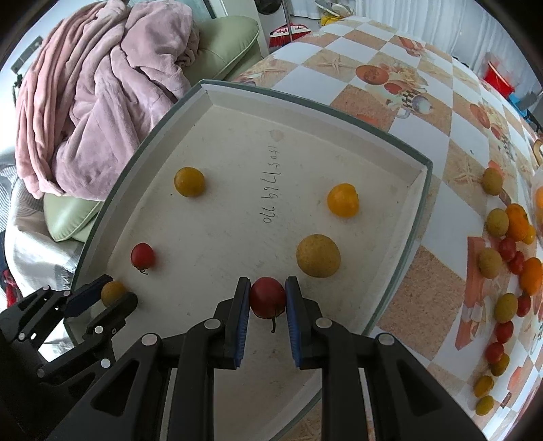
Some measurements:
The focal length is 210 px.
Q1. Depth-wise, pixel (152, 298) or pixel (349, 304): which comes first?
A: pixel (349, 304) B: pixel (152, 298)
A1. A

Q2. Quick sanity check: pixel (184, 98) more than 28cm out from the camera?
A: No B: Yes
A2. A

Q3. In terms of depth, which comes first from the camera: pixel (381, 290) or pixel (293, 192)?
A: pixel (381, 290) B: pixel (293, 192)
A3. A

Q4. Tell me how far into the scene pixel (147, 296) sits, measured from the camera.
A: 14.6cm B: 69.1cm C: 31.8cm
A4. A

